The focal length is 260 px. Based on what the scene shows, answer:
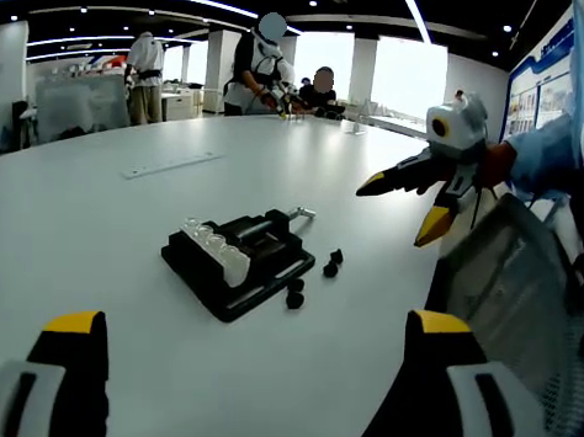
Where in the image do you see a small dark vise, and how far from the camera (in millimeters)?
[267, 257], 287 millimeters

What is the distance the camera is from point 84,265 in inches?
9.43

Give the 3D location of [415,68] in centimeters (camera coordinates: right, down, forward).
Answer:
(255.9, -288.2, 409.9)

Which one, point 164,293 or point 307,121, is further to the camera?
point 307,121

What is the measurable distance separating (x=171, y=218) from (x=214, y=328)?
214mm

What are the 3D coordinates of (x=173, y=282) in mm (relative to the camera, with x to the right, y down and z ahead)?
(-129, 73, 260)

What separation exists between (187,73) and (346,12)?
4.052 meters

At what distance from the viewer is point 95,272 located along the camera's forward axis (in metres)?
0.237

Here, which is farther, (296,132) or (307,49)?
(307,49)

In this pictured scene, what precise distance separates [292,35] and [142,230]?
22.191 ft

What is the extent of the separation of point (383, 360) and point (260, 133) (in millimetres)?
969

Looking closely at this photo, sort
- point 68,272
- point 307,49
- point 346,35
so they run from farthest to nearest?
1. point 307,49
2. point 346,35
3. point 68,272

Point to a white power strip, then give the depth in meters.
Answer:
[171,163], 0.587 meters

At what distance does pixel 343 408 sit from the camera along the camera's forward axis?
0.551 ft

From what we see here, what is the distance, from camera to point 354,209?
0.495m

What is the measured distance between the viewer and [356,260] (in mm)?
351

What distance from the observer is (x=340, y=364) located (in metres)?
0.207

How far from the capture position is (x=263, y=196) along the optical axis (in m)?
0.491

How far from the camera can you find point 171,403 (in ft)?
0.480
